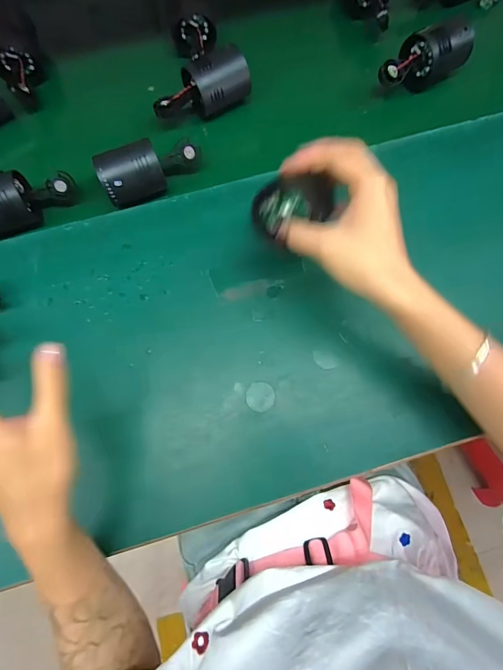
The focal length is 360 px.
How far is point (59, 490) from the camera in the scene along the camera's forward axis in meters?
0.252

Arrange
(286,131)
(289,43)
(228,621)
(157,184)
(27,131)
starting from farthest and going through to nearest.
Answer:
(286,131), (289,43), (27,131), (157,184), (228,621)

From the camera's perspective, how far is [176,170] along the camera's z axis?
43.5 centimetres

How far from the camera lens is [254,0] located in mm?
770

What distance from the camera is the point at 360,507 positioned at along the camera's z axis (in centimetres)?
39.3

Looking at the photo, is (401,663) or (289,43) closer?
(401,663)

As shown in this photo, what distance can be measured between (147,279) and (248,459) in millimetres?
219

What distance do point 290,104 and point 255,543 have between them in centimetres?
98.8

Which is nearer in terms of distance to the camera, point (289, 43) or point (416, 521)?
point (416, 521)

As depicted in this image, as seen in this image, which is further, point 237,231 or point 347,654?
point 237,231

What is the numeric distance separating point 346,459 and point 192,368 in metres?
0.176

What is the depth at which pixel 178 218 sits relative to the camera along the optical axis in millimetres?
417

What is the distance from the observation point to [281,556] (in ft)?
1.250

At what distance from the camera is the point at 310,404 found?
364 mm

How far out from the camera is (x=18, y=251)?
40.5 cm

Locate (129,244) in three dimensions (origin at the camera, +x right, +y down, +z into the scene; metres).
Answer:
(-0.139, -0.102, 0.412)

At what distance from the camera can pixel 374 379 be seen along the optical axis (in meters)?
0.376

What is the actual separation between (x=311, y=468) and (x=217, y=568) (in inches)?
6.98

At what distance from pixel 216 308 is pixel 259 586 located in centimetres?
25.5

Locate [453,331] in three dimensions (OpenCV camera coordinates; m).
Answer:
(0.147, -0.003, 0.265)

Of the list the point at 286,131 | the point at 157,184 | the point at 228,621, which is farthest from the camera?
the point at 286,131

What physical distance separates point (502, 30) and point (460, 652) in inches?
65.50

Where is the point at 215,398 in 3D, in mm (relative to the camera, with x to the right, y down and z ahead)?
(-36, 64, 366)
